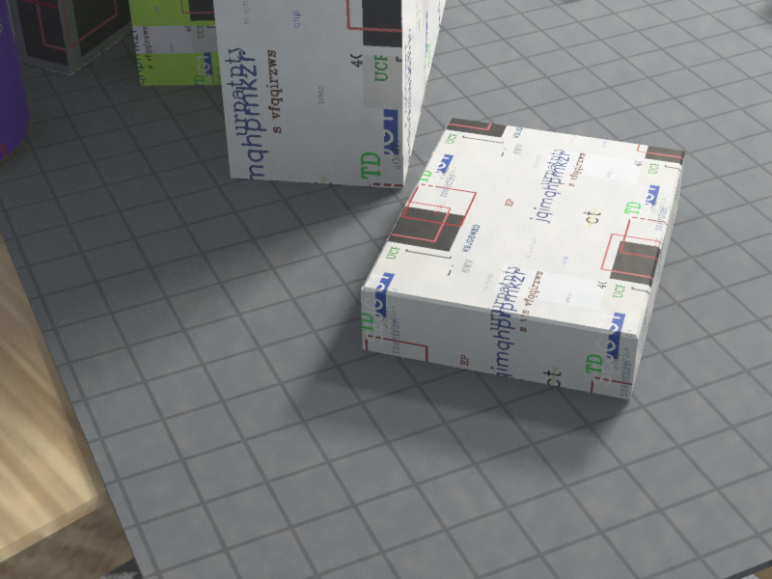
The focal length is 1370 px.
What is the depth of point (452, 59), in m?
0.513
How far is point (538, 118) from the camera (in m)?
0.478
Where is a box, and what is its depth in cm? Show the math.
Location: (527, 257)
Edge pixels: (394, 226), (660, 276)
Size in pixels = √((660 − 394)² + (276 − 226)²) = 271 px
Actual size ≈ 7.5 cm
Distance from the camera = focal length × actual size ÷ size in pixels = 1370 × 7.5 ÷ 271 = 37.9 cm
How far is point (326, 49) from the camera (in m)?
0.416
